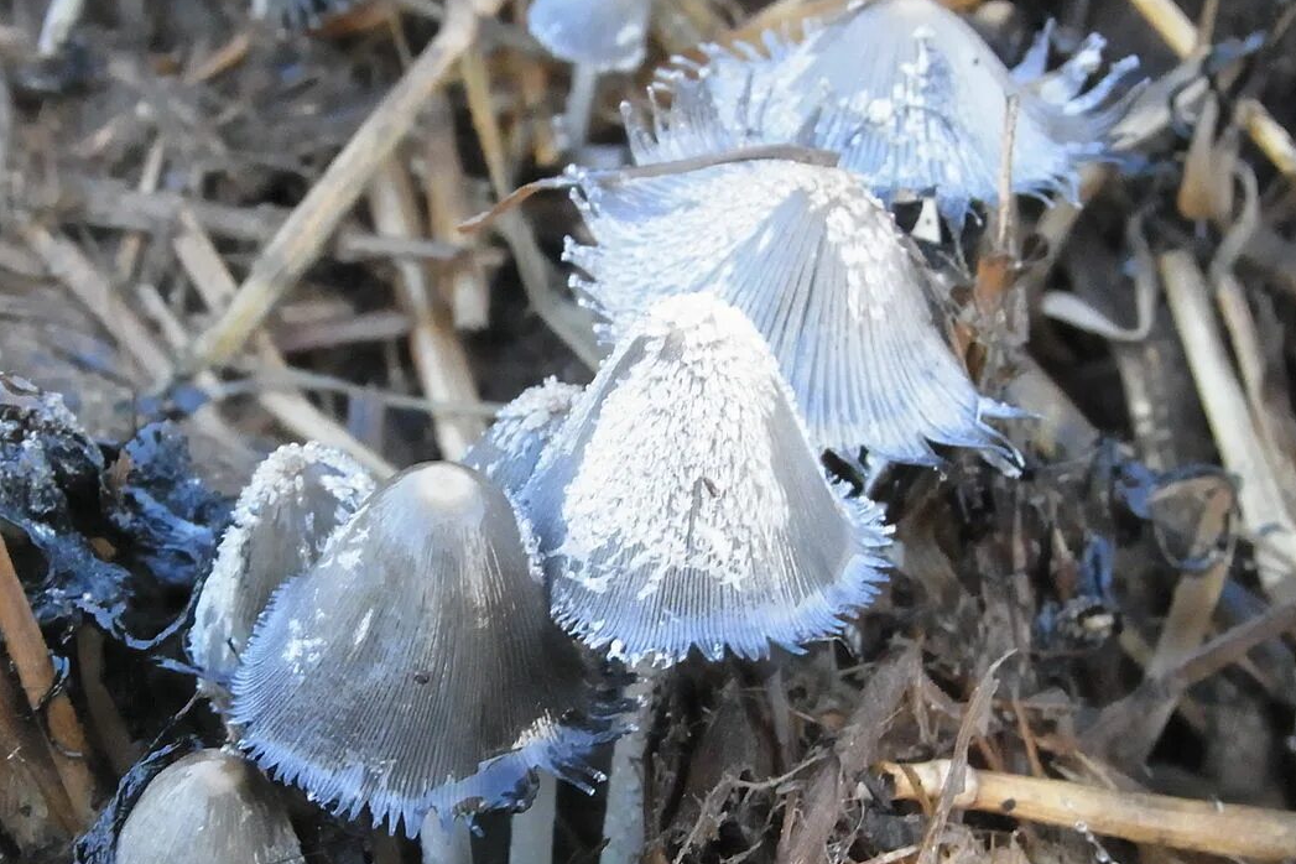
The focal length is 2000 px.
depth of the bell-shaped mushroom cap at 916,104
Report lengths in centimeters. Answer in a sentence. That's 15.9 centimetres.
